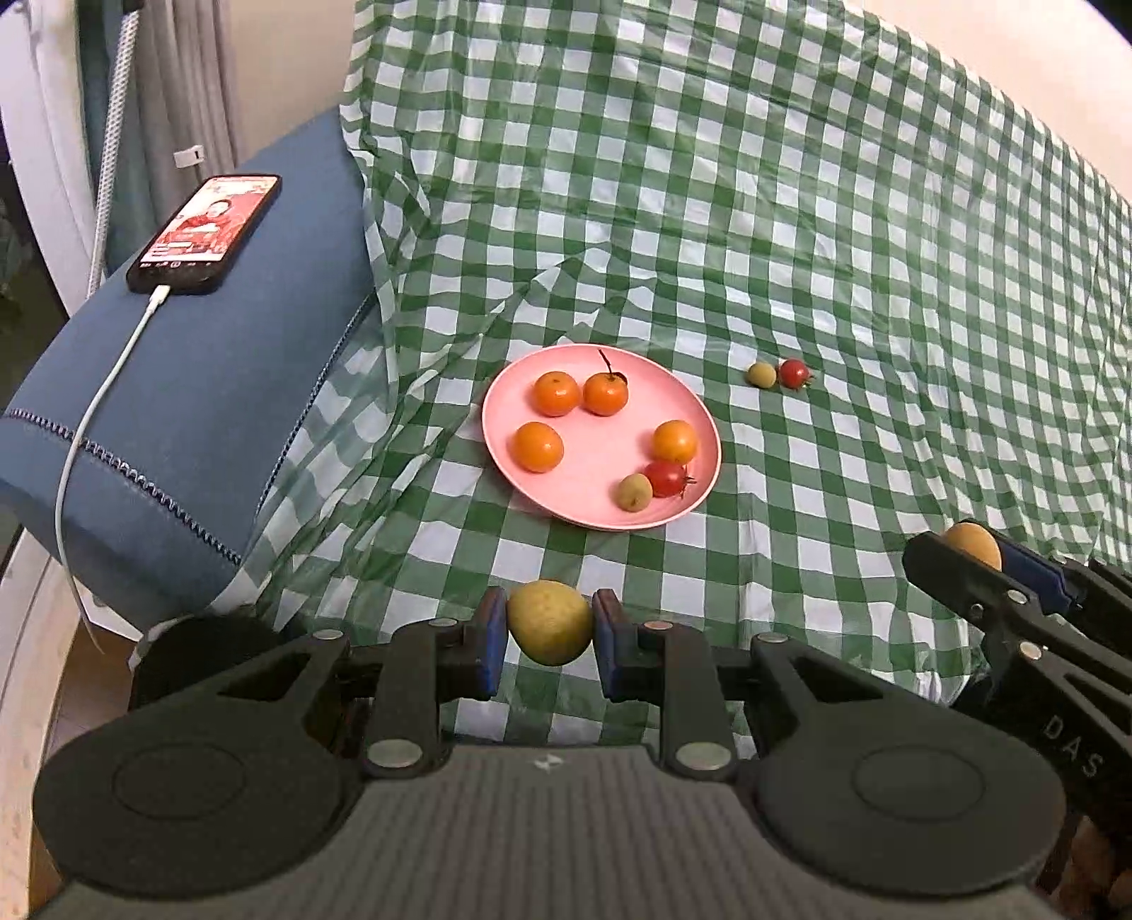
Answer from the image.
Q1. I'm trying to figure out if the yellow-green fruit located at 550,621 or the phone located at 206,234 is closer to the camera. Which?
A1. yellow-green fruit

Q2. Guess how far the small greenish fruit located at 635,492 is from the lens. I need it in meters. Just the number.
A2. 0.390

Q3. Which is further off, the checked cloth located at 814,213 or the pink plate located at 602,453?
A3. checked cloth

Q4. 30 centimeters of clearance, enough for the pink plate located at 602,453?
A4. yep

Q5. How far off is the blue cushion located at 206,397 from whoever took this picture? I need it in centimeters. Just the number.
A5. 25.6

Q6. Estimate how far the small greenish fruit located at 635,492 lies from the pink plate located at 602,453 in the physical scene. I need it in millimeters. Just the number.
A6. 54

